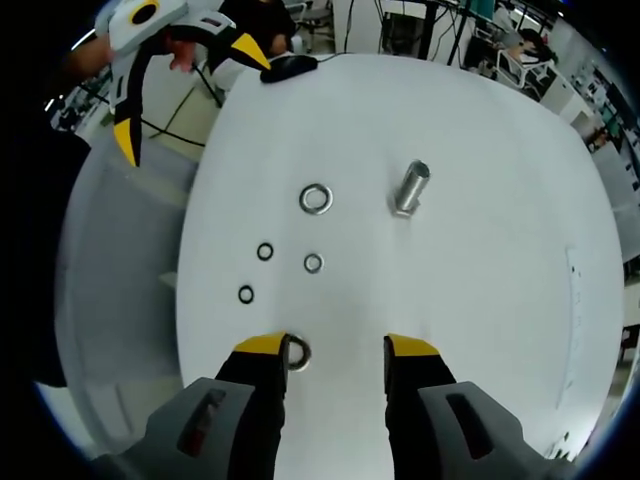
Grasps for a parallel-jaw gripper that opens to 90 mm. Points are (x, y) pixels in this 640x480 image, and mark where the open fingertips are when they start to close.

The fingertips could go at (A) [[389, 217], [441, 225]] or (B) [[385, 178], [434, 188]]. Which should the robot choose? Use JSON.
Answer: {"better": "B", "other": "misses"}

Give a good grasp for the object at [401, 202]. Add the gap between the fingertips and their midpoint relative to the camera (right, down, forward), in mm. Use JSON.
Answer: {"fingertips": [[383, 169], [437, 211]], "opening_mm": 62, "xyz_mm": [73, -49, 174]}

